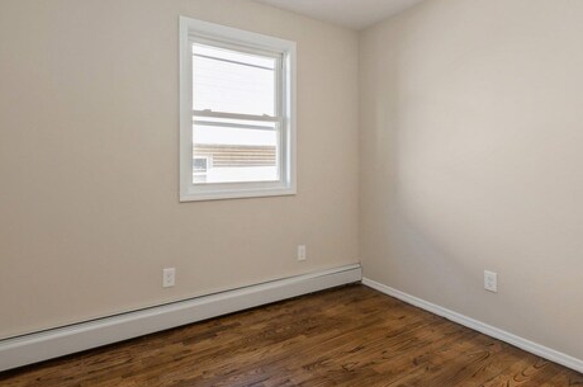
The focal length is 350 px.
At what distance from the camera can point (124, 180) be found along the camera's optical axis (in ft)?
7.58

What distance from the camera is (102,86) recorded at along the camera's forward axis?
86.3 inches

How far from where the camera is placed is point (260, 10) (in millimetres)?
2805

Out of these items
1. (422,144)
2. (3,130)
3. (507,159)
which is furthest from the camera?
(422,144)

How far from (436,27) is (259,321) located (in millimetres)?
2637

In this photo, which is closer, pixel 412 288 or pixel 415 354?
pixel 415 354

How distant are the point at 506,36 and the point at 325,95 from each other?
4.77ft

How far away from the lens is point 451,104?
8.64ft

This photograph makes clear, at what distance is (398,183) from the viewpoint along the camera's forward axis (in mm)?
3097

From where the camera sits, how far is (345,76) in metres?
3.35

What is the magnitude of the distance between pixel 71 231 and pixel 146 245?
0.47 meters

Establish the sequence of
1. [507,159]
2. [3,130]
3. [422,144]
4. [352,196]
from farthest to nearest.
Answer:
[352,196]
[422,144]
[507,159]
[3,130]

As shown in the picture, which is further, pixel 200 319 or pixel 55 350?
pixel 200 319

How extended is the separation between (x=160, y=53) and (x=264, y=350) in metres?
2.11

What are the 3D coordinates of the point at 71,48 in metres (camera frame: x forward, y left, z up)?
(2.08, 1.36, 0.90)

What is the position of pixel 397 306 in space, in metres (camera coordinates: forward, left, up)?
(2.97, -0.87, -0.93)

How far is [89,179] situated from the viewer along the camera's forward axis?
2.19 m

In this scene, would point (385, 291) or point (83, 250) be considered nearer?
point (83, 250)

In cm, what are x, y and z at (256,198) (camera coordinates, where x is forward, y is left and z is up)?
(290, 29, -4)

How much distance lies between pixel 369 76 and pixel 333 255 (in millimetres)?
1740

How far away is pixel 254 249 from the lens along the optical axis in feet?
9.53

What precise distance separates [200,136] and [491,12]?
2.22 m

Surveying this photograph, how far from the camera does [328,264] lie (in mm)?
3356
